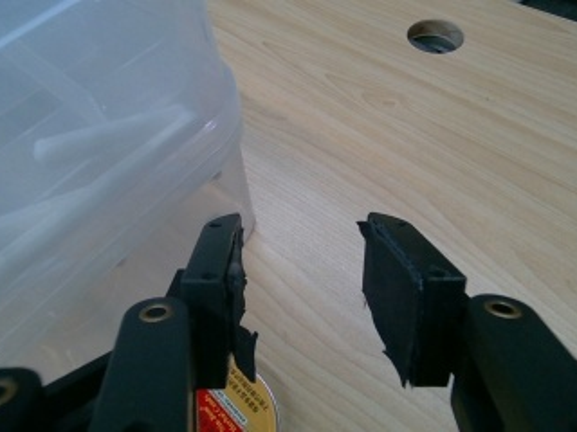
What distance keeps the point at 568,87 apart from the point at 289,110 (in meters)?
0.223

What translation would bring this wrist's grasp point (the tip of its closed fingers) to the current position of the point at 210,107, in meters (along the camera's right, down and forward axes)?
(-0.038, -0.054, 0.057)

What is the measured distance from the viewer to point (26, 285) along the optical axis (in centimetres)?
13.6

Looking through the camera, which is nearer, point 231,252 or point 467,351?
point 467,351

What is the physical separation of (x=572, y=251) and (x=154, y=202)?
0.249 m

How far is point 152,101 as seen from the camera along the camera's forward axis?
0.507 ft

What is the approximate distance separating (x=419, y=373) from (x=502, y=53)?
0.357 metres

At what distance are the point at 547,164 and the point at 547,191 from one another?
0.94 inches

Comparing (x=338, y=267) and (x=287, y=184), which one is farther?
(x=287, y=184)

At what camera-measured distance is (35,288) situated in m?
0.139

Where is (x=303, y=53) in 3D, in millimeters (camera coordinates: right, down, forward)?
(14, -150, 361)

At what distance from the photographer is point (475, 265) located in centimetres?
24.7

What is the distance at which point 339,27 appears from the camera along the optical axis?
14.84 inches

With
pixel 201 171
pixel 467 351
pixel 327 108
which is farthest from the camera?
pixel 327 108

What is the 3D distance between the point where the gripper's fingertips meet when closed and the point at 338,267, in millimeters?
143

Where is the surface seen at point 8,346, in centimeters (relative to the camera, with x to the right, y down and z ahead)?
(-10.3, 4.8, 13.9)

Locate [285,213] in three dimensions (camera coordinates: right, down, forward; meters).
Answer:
(-0.002, -0.002, 0.273)

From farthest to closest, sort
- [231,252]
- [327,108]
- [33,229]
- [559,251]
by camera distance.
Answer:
[327,108]
[559,251]
[33,229]
[231,252]

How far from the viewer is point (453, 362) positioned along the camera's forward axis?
74 millimetres

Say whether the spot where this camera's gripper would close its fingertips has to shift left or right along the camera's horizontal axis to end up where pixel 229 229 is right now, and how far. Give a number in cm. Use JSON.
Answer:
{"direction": "left", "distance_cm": 1.9}

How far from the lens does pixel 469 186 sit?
10.89 inches

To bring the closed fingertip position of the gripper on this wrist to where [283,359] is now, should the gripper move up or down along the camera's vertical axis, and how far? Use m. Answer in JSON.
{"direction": "down", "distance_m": 0.075}

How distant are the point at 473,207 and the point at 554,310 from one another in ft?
0.251

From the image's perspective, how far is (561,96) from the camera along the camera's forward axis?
1.037 ft

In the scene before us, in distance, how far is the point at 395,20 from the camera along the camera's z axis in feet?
1.235

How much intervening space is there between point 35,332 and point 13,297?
18 millimetres
